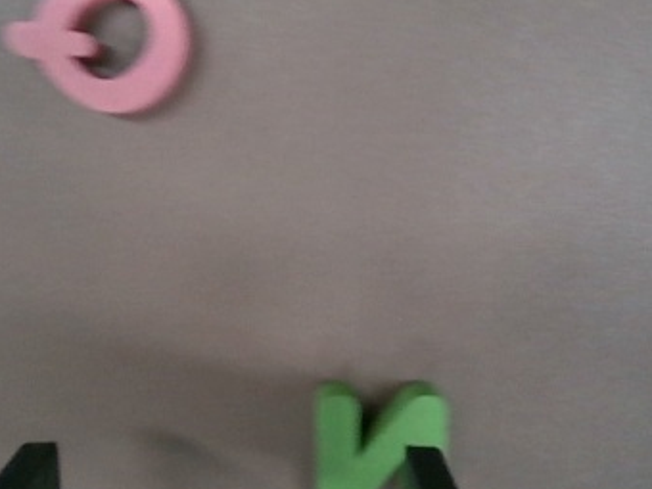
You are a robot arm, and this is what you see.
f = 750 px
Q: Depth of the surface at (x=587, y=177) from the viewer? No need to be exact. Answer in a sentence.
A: The camera is separated from the surface at (x=587, y=177) by 17 cm.
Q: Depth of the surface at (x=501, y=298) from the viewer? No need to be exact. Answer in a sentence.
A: The camera is separated from the surface at (x=501, y=298) by 18 cm.
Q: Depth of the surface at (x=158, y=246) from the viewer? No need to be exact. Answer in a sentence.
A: The camera is separated from the surface at (x=158, y=246) by 17 cm.
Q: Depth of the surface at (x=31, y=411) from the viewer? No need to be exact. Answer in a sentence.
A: The camera is separated from the surface at (x=31, y=411) by 18 cm.
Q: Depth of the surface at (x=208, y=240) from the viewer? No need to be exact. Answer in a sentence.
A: The camera is separated from the surface at (x=208, y=240) by 17 cm.
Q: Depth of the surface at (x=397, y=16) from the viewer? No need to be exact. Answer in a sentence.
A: The camera is separated from the surface at (x=397, y=16) by 16 cm.
